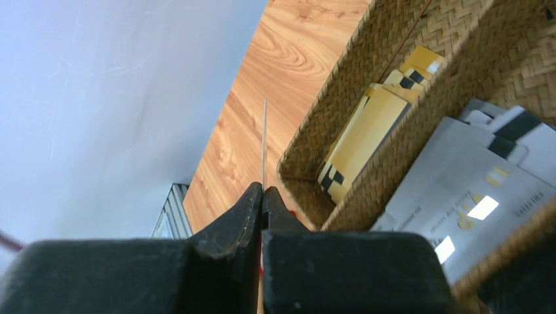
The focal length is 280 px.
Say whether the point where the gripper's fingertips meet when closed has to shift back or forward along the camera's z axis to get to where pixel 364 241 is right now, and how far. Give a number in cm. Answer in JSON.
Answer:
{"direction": "back", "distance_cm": 11.6}

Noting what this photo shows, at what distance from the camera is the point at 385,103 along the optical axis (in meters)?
0.246

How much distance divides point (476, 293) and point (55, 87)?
1.874ft

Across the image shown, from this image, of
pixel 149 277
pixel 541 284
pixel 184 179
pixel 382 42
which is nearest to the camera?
pixel 149 277

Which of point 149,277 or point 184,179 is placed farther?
point 184,179

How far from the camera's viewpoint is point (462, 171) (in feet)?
0.625

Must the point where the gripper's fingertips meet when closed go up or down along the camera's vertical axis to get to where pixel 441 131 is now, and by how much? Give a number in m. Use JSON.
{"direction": "up", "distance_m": 0.036}

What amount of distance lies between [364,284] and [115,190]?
25.67 inches

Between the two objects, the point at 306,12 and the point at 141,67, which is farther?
the point at 141,67

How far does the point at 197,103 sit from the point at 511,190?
0.500 metres

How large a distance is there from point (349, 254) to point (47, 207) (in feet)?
2.223

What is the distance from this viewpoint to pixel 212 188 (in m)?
0.509

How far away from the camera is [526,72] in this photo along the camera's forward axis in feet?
0.613

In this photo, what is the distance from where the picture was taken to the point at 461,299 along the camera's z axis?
18.5 cm

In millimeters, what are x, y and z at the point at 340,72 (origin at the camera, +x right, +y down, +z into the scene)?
(57, -73, 244)

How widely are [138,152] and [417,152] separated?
0.513m

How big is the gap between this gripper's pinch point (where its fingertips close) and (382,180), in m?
0.112

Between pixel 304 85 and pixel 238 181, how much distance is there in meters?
0.182

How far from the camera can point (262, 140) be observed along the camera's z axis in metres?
0.405

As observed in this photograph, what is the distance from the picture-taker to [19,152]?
46.1 centimetres

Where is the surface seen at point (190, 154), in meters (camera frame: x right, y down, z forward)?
(-0.185, -0.002, 0.616)

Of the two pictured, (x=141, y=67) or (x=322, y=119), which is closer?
(x=322, y=119)

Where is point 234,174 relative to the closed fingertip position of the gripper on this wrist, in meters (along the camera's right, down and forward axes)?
(-0.060, 0.014, 0.308)

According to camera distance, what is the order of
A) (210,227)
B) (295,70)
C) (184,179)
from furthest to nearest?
(184,179)
(295,70)
(210,227)

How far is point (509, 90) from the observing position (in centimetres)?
19.2

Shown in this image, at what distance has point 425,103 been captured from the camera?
0.188 m

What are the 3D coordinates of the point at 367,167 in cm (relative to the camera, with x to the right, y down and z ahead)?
(6.6, 0.9, 20.2)
